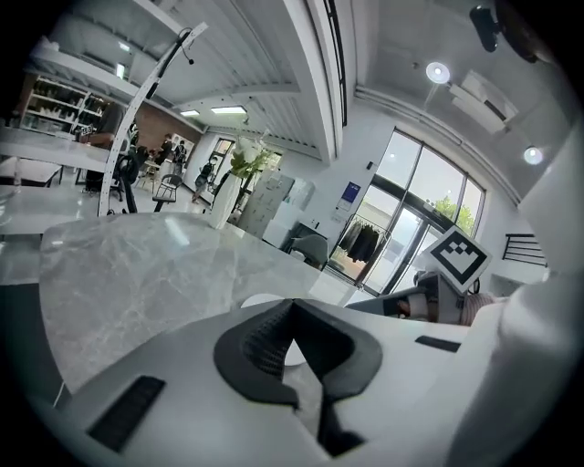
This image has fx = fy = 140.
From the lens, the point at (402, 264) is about 9 ft away.
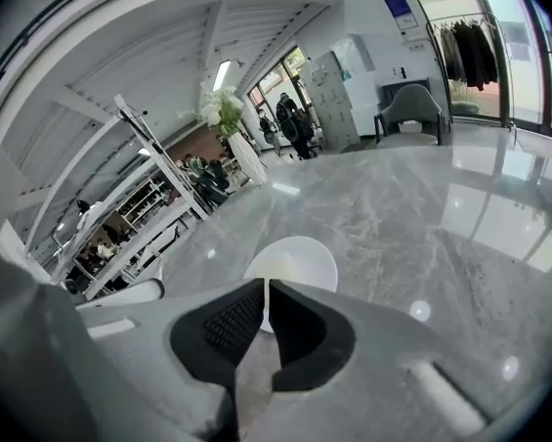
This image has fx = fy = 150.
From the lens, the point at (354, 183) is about 1 ft away.
